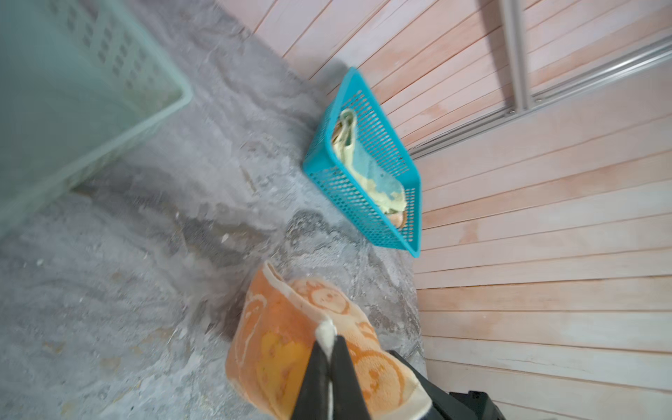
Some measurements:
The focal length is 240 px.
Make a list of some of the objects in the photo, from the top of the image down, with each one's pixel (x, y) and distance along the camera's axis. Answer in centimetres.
1. blue plastic basket: [376, 134], 59.2 cm
2. yellow cloth: [385, 190], 58.0 cm

